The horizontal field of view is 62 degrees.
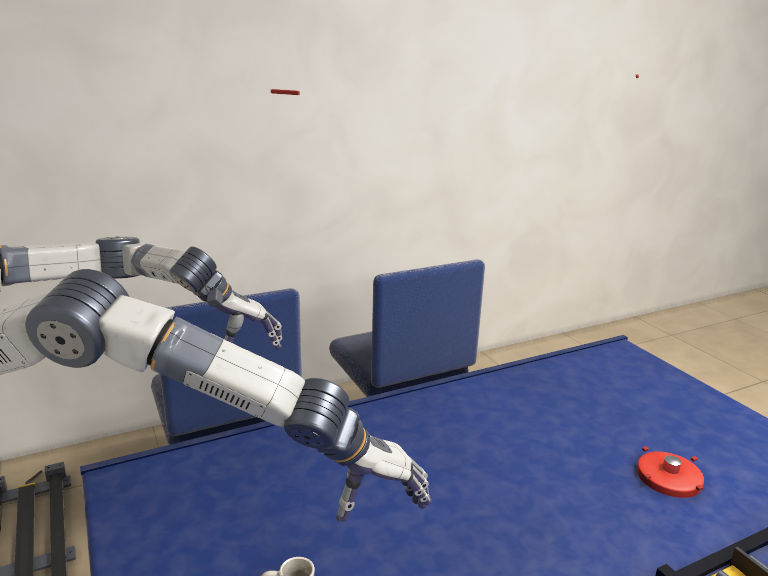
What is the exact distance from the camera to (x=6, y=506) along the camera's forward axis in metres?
2.41

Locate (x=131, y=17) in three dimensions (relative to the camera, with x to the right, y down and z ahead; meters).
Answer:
(-0.909, -0.974, 2.295)

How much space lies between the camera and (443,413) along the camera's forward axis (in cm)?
167.0

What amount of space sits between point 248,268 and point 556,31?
1.88 metres

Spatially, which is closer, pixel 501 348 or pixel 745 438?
pixel 745 438

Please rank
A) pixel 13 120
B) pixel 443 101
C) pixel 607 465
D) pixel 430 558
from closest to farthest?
pixel 430 558 → pixel 607 465 → pixel 13 120 → pixel 443 101

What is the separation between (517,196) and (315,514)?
7.953 ft

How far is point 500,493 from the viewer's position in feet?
4.55

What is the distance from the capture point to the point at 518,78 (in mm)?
3118

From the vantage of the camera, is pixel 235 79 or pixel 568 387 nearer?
pixel 568 387

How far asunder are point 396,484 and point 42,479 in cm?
183.4

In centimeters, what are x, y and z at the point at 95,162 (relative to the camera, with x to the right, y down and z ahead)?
(-109.1, -47.5, 241.1)

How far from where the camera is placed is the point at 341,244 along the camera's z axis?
3.01m

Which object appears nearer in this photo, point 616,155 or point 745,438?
point 745,438

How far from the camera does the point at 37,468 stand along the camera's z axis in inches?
102.84

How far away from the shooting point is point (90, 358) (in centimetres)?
77.5

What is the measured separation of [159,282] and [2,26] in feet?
3.50

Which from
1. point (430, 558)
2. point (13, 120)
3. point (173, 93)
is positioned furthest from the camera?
point (173, 93)

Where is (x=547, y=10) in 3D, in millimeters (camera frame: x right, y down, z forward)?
(784, -1331, 3055)

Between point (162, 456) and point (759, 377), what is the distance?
323.5 centimetres

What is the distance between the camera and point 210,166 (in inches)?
102.63

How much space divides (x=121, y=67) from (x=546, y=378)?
1.86 m

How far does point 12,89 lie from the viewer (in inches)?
87.09
